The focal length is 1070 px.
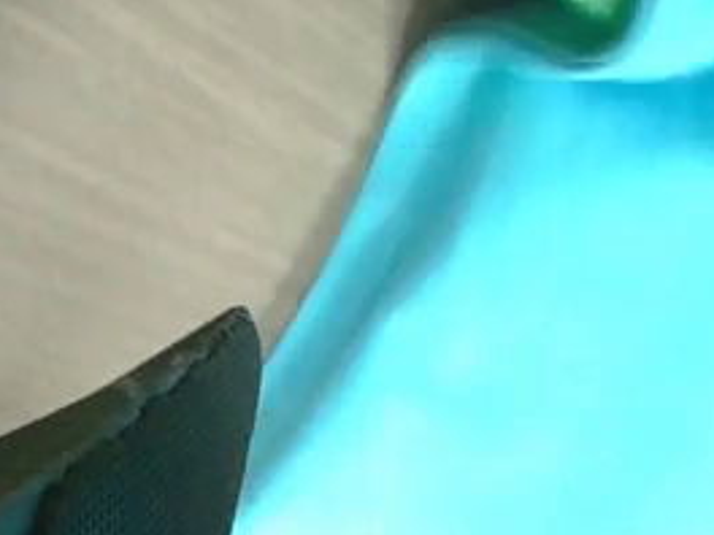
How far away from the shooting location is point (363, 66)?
0.851ft

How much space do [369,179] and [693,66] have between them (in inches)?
3.52

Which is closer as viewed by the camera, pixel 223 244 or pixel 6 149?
pixel 6 149

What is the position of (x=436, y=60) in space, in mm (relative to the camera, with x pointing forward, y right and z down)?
(243, 18, -48)

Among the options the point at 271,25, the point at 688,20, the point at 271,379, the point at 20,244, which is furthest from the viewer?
the point at 271,379

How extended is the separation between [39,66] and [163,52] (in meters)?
0.026

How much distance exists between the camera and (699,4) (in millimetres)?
190

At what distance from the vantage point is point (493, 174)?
0.249m

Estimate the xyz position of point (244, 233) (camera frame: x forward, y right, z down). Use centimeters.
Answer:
(28.2, -2.8, -0.9)

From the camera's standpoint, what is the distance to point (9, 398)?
0.299m

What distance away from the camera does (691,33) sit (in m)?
0.195

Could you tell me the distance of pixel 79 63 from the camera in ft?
0.812

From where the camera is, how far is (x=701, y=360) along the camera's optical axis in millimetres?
272

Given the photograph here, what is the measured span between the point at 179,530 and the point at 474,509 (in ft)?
0.607

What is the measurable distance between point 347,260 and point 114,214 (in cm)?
5.7

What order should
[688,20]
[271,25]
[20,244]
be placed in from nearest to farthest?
[688,20], [271,25], [20,244]

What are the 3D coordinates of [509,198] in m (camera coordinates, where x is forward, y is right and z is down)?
(0.250, 0.036, -0.016)

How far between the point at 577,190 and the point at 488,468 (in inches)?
3.28

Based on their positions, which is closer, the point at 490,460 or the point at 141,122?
the point at 141,122

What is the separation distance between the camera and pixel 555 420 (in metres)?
0.279

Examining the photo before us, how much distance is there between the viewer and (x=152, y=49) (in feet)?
0.814

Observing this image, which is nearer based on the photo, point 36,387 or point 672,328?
point 672,328

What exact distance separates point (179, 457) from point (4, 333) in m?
0.181
